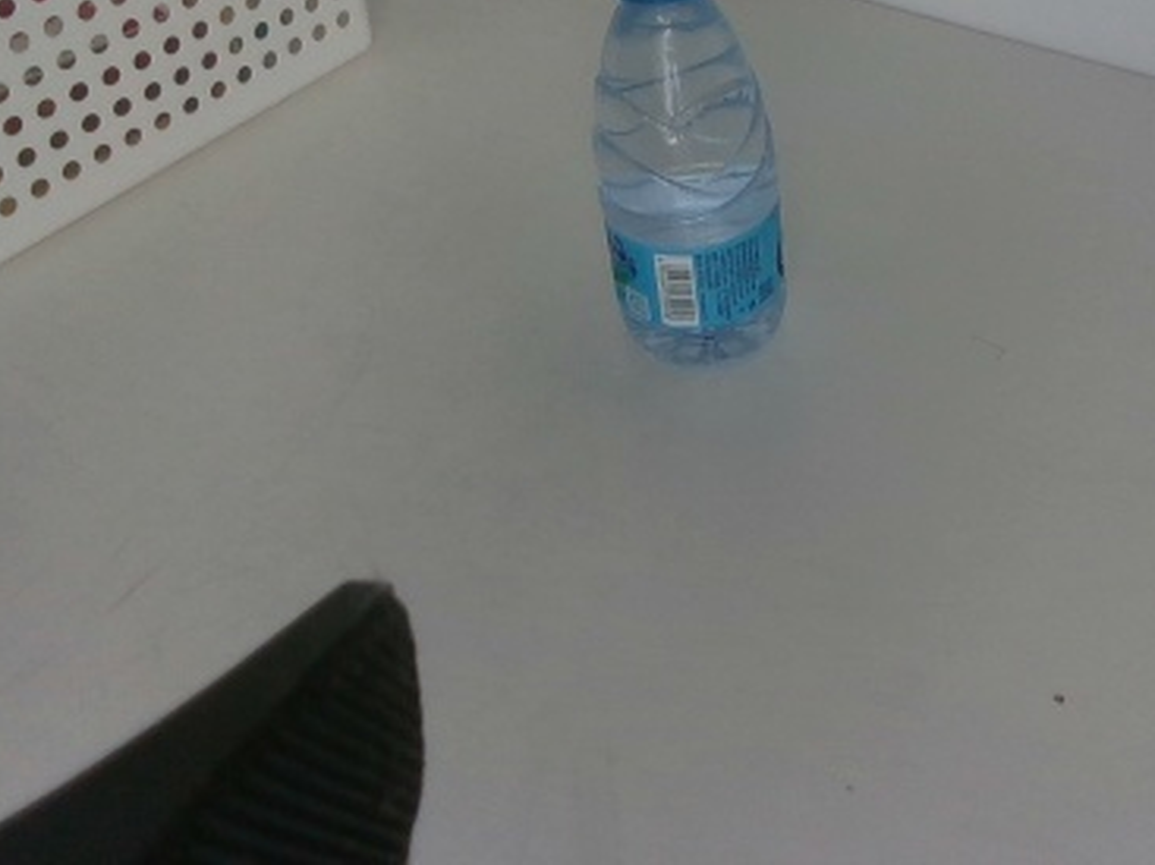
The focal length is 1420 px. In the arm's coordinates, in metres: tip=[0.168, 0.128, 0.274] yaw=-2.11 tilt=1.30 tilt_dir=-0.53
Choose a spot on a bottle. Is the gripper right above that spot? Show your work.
Bottle: at (681, 114)
Where the gripper would land: below the image
Error right in the image ≈ -0.046 m
Error up in the image ≈ 0.343 m
Image right, in the arm's axes = (cos(yaw), sin(yaw)) = (cos(-2.11), sin(-2.11)) = (-0.513, -0.858)
Image up, in the arm's axes = (-sin(yaw), cos(yaw)) = (0.858, -0.513)
Move = error right × image right + error up × image up = -0.046 × (-0.513, -0.858) + 0.343 × (0.858, -0.513) = (0.318, -0.136) m
Goal = tip + move = (0.168, 0.128) + (0.318, -0.136) = (0.486, -0.008) m
Distance to move = √(0.318² + (-0.136)²) = 0.346 m
Lined up (within 0.02 m)? 0.346 ≥ 0.02, so no
